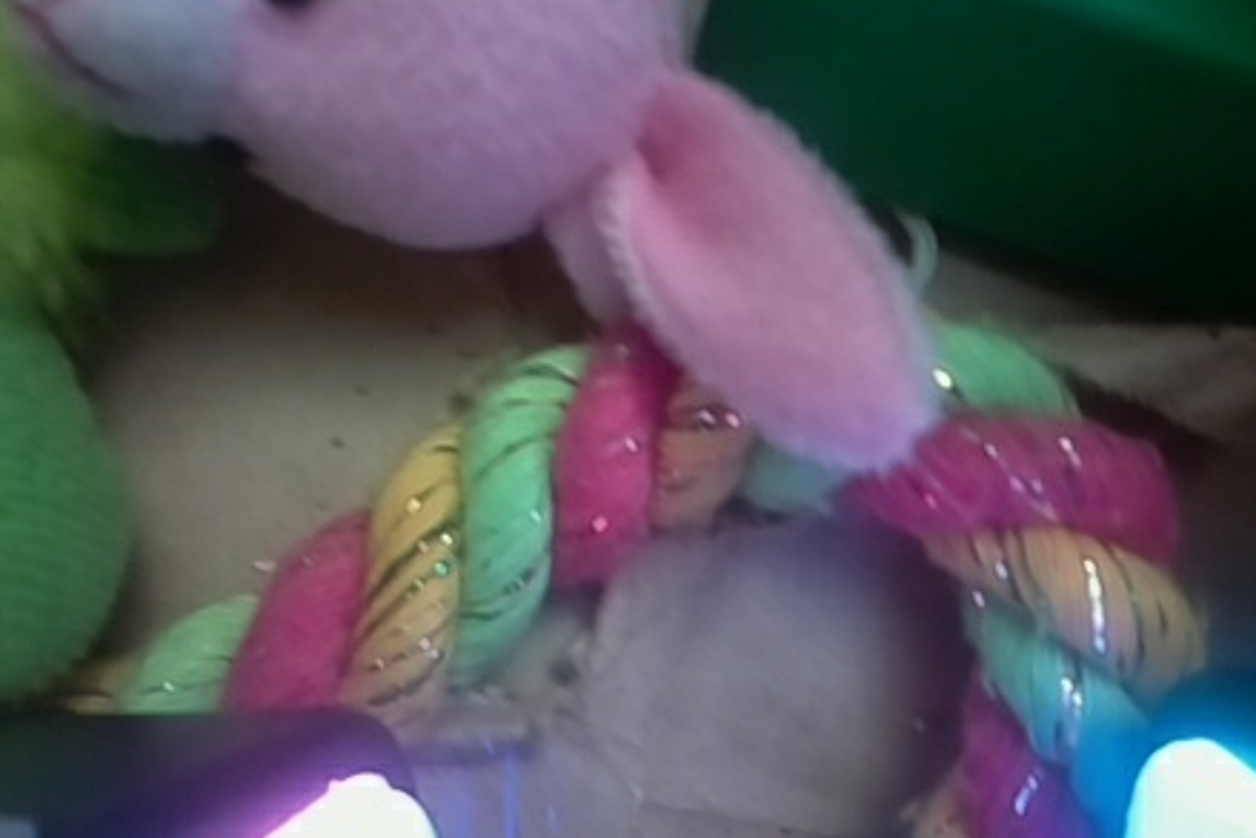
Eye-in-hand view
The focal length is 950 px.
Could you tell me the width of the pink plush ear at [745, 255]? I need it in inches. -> 0.6 in
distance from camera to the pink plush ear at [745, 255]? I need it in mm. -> 59 mm
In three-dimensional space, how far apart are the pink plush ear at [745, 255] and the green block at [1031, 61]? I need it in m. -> 0.028 m
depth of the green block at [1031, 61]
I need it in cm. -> 6.8 cm
